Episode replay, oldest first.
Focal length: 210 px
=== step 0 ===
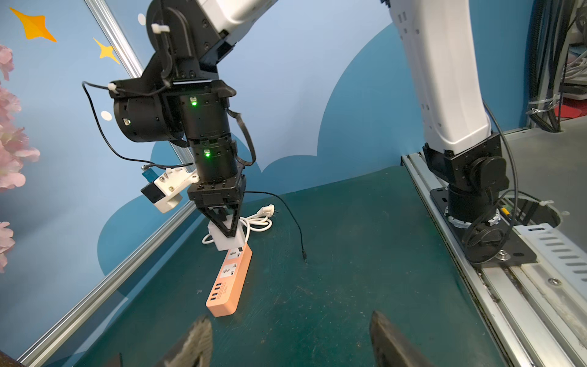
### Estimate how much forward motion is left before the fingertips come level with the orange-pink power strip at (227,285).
21.3 centimetres

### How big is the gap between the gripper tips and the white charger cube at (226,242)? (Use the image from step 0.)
27.7 centimetres

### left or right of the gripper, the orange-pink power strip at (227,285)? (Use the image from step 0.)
left

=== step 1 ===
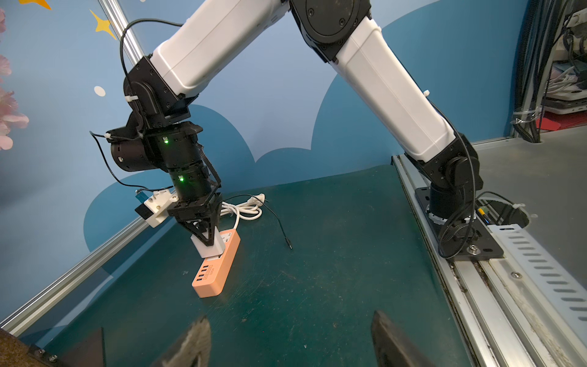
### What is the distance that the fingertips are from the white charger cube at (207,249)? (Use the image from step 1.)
35.3 centimetres

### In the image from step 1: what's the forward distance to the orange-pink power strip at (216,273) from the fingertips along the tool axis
21.7 centimetres

